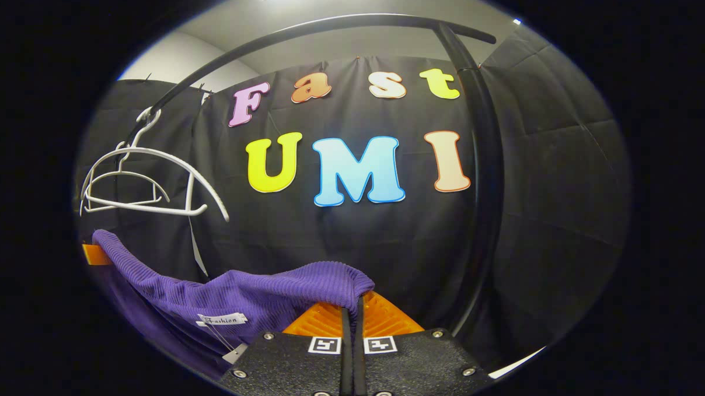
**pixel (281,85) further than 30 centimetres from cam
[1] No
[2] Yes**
[2]

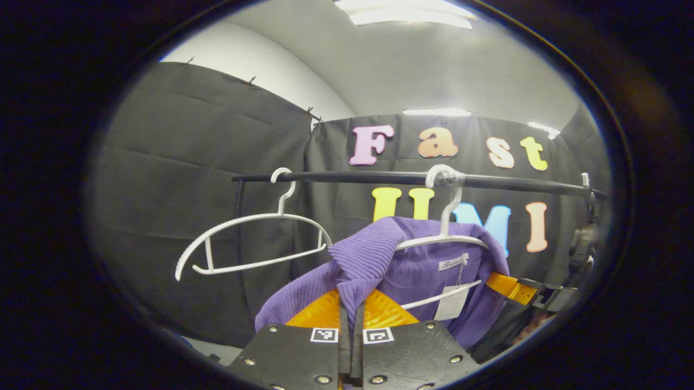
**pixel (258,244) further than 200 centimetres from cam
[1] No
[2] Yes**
[1]

